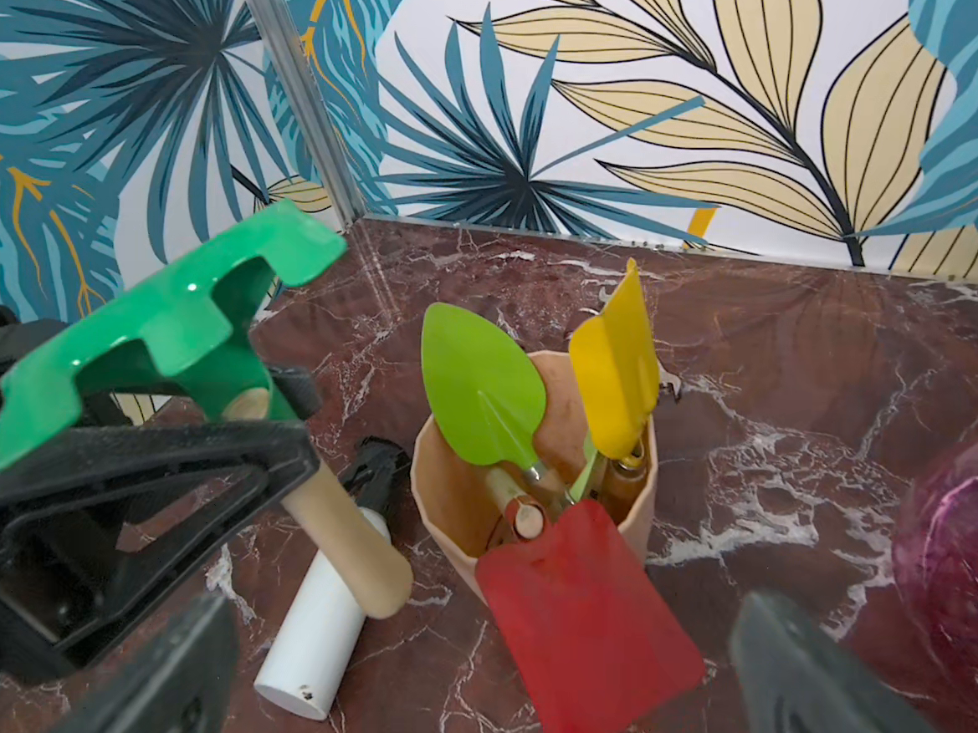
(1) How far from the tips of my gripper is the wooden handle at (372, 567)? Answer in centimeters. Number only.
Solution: 10.8
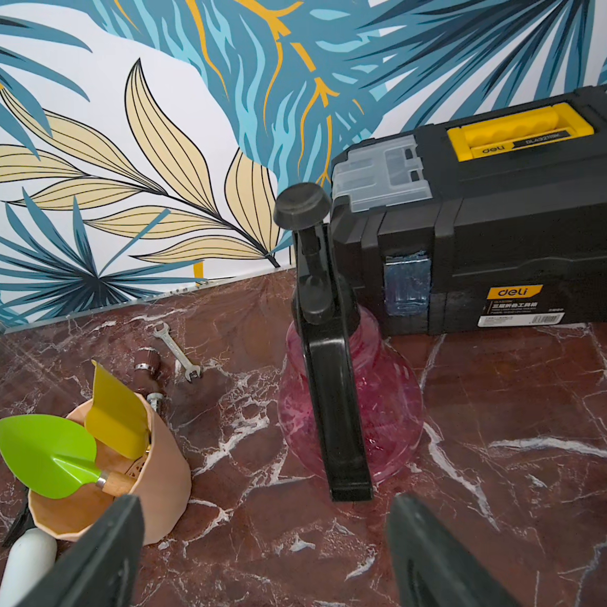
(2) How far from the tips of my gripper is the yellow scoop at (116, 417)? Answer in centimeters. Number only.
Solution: 26.0
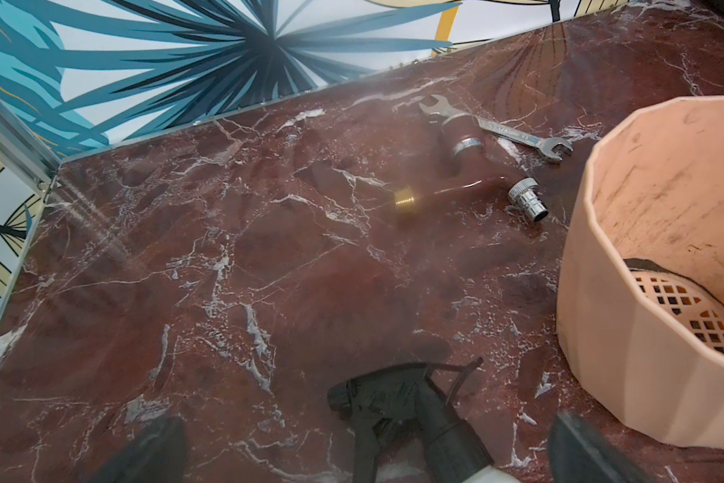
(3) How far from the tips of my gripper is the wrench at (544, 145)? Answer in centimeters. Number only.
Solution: 31.0
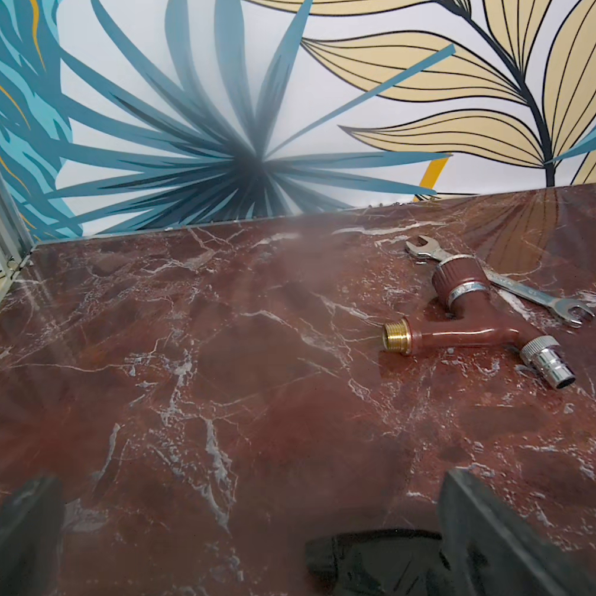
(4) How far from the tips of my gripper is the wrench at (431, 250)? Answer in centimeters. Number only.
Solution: 33.8
